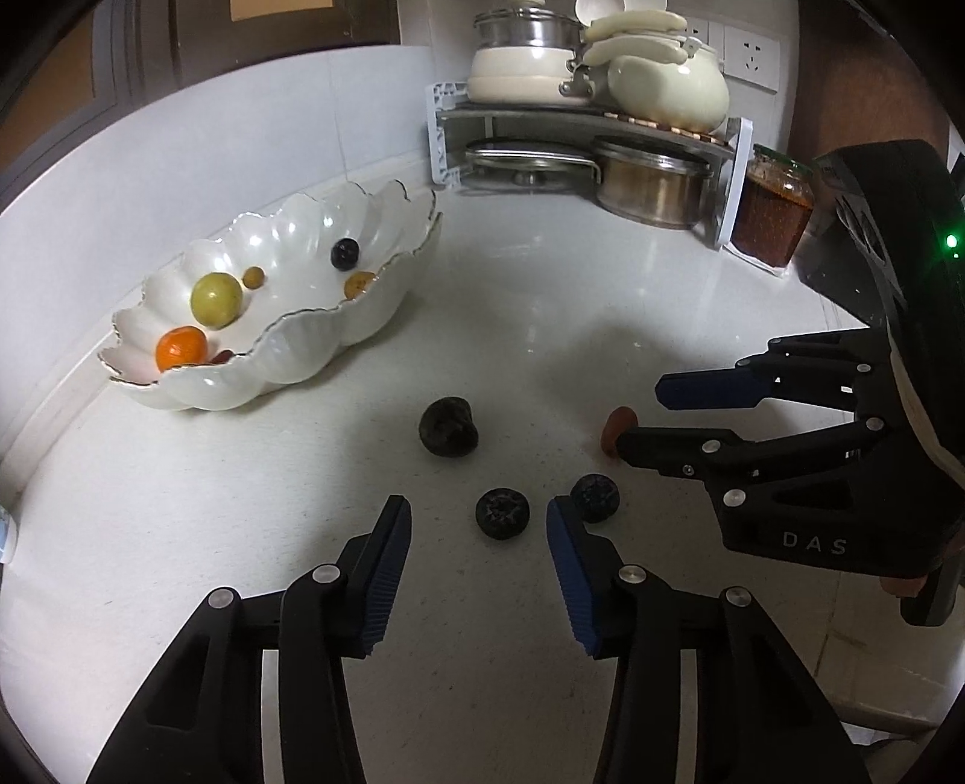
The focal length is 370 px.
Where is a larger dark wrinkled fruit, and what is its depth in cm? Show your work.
Location: (449, 427)
Edge pixels: (438, 399), (455, 458)
Span in pixels = √((455 − 438)² + (458 − 399)²) = 61 px
Real span ≈ 2.8 cm
Distance = focal length × real span / span in pixels = 370 × 2.8 / 61 = 17.0 cm
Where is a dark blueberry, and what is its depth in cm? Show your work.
Location: (502, 513)
Edge pixels: (474, 514), (529, 514)
Span in pixels = 529 − 474 = 55 px
Real span ≈ 2.2 cm
Distance = focal length × real span / span in pixels = 370 × 2.2 / 55 = 14.8 cm
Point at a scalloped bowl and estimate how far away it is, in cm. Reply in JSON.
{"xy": [386, 301], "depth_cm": 19.3}
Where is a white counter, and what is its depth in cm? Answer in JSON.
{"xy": [603, 289], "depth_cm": 27.6}
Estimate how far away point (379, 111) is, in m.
0.374
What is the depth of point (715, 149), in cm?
25.5
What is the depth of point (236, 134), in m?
0.252
